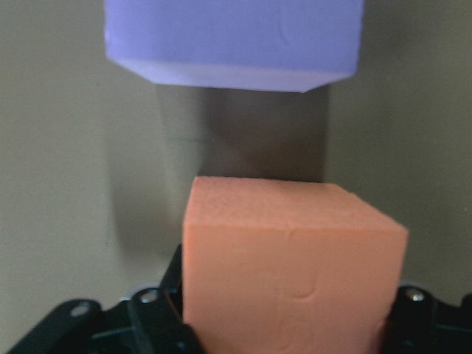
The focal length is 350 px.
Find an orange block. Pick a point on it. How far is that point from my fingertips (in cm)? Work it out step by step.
Where the fingertips would meet: at (266, 259), depth ≈ 15.9 cm
Orange block: at (292, 263), depth ≈ 9.3 cm
Ahead = object depth - fingertip depth = 9.3 - 15.9 = -6.6 cm
Right of the fingertips ≈ 0.2 cm
Down from the fingertips ≈ -1.5 cm
Straight-line distance = √(ahead² + right² + down²) = √((-6.6)² + 0.2² + (-1.5)²) = 6.8 cm
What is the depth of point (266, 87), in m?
0.131
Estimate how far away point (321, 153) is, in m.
0.148
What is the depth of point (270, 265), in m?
0.093
